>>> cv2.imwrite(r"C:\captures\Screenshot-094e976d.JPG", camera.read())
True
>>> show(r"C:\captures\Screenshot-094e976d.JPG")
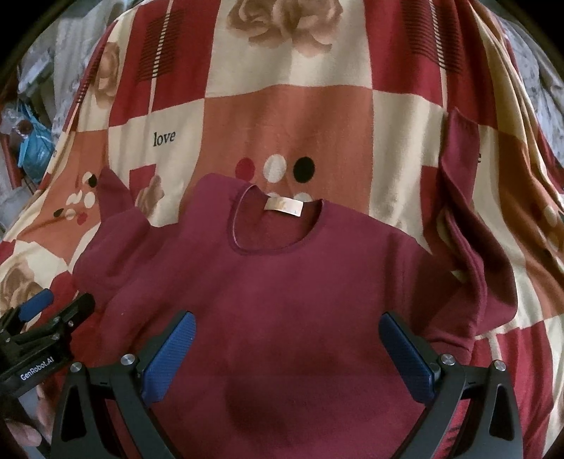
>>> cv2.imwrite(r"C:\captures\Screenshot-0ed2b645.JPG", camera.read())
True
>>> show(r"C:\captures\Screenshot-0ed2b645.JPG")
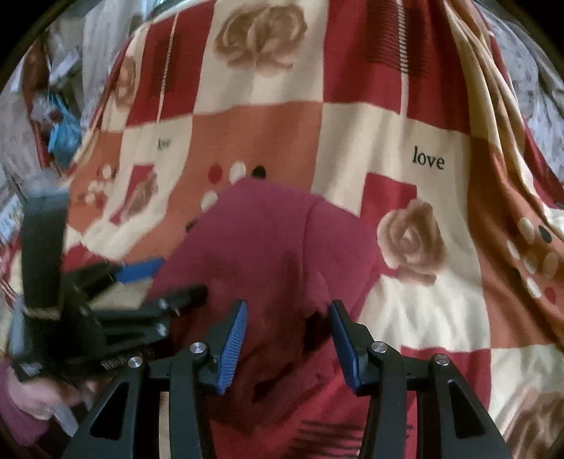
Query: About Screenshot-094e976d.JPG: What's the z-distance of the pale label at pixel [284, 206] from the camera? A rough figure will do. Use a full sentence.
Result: In camera coordinates, the pale label at pixel [284, 206] has a depth of 26 cm.
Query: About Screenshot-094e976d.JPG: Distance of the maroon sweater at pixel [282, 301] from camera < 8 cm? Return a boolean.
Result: false
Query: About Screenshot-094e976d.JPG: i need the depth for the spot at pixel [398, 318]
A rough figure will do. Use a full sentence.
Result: The spot at pixel [398, 318] sits 9 cm from the camera.
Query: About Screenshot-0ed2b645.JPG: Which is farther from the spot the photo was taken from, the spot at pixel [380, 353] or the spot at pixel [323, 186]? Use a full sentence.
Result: From the camera's viewpoint, the farther of the spot at pixel [380, 353] and the spot at pixel [323, 186] is the spot at pixel [323, 186].
